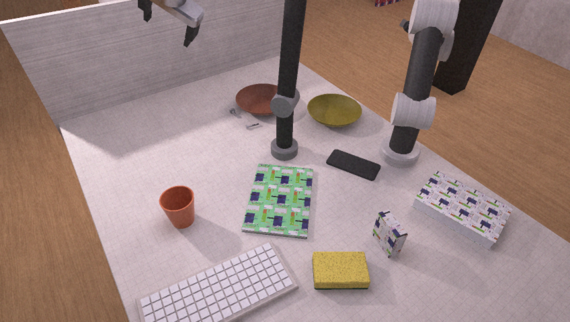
Looking at this photo, what's the depth of the phone near (x=353, y=164)? Roughly 38.5 inches
What's the distance between the bowl near (x=257, y=98) and the phone near (x=353, y=164)? Roughly 17.6 inches
What's the range from the camera to the bowl near (x=257, y=98)? Roughly 48.1 inches
Find the distance between the book near (x=462, y=209) and the camera. Roughly 32.9 inches
